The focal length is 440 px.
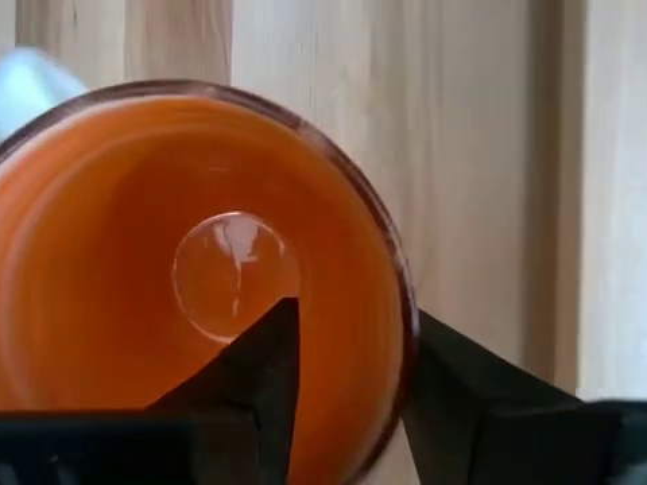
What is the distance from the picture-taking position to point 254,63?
0.176 meters

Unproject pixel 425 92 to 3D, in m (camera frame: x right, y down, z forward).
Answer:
(0.042, -0.062, 0.181)

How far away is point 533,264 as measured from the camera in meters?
0.185

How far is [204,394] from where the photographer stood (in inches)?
2.37

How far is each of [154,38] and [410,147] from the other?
113 mm

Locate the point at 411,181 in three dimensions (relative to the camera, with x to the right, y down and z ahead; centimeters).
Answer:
(3.6, -2.5, 18.1)

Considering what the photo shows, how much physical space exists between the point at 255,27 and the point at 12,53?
0.098m

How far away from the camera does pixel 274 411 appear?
0.219ft

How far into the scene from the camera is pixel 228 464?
1.58 inches

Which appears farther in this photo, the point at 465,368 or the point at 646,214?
the point at 646,214

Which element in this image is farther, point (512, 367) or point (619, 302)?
point (619, 302)

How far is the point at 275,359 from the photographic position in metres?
0.072

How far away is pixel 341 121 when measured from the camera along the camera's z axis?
179 mm

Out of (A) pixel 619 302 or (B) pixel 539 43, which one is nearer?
(A) pixel 619 302

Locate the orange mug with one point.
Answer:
[107,282]

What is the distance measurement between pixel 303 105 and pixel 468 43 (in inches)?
2.86

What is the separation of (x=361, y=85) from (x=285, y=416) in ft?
0.465

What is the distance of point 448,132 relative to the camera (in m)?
0.182
